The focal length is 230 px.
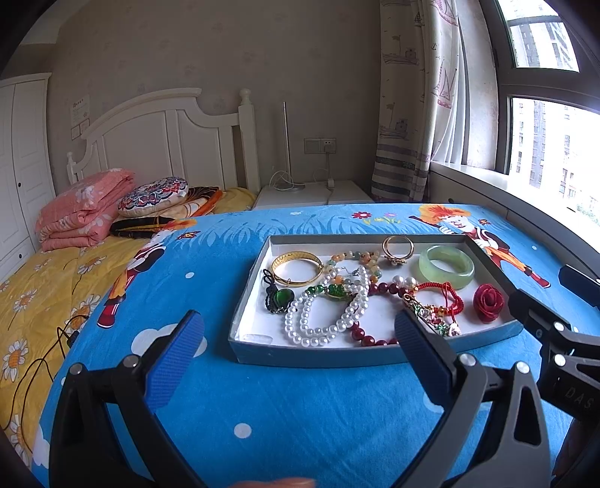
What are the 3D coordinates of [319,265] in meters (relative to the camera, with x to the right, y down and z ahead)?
(0.024, 0.022, 0.278)

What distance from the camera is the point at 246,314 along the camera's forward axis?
0.193 meters

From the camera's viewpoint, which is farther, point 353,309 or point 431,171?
point 431,171

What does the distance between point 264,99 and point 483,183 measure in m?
1.081

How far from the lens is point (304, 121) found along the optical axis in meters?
1.105

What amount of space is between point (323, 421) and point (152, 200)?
0.985 m

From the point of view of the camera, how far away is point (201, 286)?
26.2cm

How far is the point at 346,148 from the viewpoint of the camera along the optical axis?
1.183m

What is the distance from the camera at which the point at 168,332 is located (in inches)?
7.79

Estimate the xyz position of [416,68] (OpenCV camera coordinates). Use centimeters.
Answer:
(50.3, -76.9, 67.3)

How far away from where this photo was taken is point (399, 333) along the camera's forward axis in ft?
0.340

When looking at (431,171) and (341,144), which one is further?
(341,144)

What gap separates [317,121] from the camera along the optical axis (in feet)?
3.634

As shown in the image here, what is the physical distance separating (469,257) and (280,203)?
0.821m

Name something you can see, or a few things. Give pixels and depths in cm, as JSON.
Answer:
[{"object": "pearls", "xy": [323, 319], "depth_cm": 21.0}]

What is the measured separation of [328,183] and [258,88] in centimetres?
64.3

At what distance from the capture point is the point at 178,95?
953mm

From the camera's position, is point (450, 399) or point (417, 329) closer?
point (450, 399)
